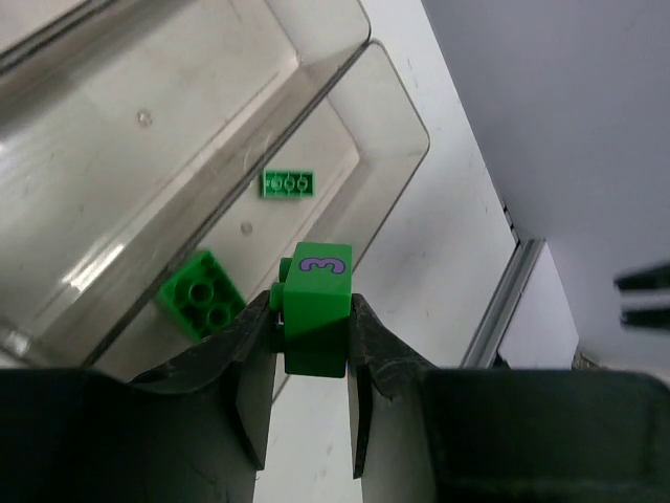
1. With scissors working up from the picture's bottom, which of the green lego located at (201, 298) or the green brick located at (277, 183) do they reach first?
the green lego
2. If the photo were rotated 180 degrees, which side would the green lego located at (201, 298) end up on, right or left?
right
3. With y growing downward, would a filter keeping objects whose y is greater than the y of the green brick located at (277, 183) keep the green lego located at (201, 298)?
yes
